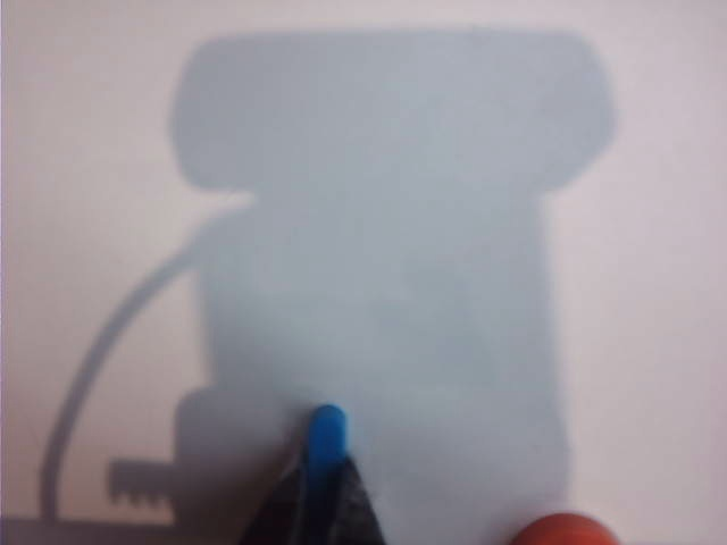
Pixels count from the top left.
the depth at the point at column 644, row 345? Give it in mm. Approximately 92 millimeters
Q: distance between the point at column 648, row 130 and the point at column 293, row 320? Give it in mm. Approximately 70 millimeters
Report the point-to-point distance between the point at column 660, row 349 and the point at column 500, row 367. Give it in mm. Approximately 28 millimeters
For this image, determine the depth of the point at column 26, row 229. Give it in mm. Approximately 96 millimeters
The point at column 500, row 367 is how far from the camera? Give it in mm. Approximately 93 millimeters
